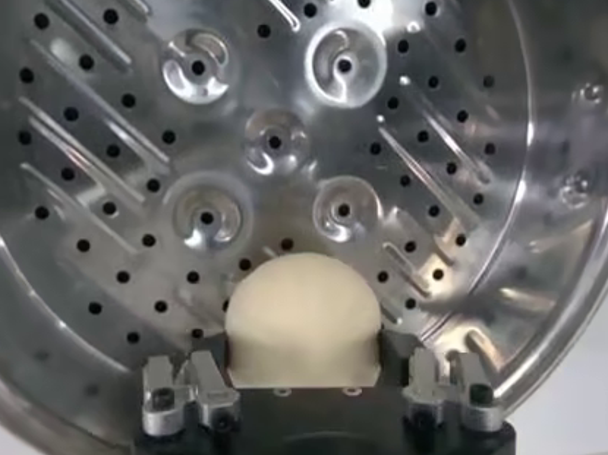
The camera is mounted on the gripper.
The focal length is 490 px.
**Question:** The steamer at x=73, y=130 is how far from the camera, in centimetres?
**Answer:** 22.6

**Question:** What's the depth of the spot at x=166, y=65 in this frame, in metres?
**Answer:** 0.227

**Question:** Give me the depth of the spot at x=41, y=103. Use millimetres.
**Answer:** 221

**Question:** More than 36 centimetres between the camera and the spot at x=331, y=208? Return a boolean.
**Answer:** false

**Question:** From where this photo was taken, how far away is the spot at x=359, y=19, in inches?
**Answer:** 9.5

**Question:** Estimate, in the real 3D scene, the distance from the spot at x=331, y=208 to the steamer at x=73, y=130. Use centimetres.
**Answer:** 13.2

